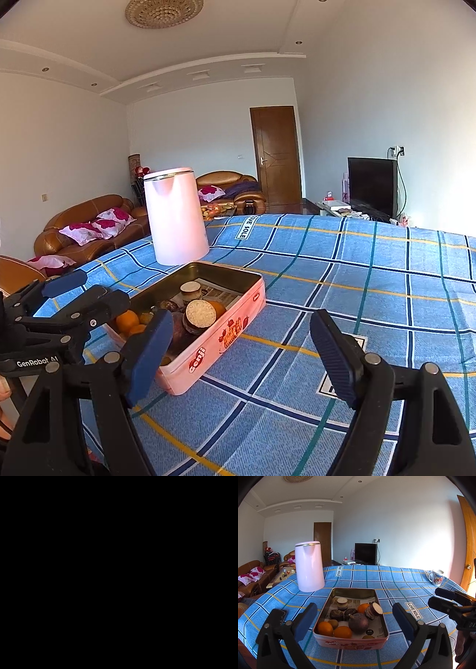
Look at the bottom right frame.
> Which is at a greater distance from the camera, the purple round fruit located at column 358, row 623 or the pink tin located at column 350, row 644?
The more distant is the purple round fruit.
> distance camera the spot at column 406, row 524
Roughly 113.0 centimeters from the viewpoint.
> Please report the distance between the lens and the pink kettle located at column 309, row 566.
Depth: 33.9 centimeters.
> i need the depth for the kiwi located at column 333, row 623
I'd estimate 19.3 centimeters.
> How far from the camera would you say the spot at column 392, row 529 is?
138.9 centimeters, roughly.
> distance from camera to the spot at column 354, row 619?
The depth is 18.5 centimeters.
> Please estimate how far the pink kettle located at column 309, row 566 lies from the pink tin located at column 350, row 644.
Close to 31.9 centimeters.
